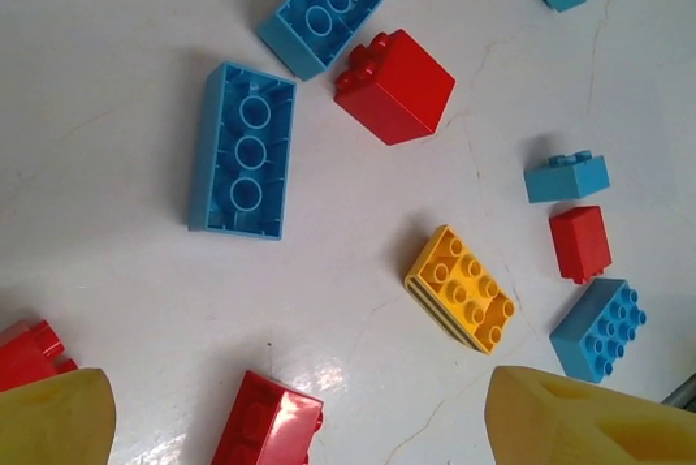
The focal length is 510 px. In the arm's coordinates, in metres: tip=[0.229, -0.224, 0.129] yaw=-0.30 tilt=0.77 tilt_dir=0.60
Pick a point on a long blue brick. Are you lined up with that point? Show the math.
Long blue brick: at (245, 150)
Spot straight below the gripper: (142, 331)
Gap right in the picture ≈ 0.033 m
Gap up in the picture ≈ 0.068 m
Picture right, in the arm's axes = (cos(yaw), sin(yaw)) = (cos(-0.30), sin(-0.30)) = (0.955, -0.296)
Picture up, in the arm's axes = (-sin(yaw), cos(yaw)) = (0.296, 0.955)
Move = gap right × picture right + gap up × picture up = 0.033 × (0.955, -0.296) + 0.068 × (0.296, 0.955) = (0.052, 0.055) m
Goal = tip + move = (0.229, -0.224) + (0.052, 0.055) = (0.281, -0.169) m
Length of the move = √(0.052² + 0.055²) = 0.076 m
Lined up (within 0.02 m)? 0.076 ≥ 0.02, so no
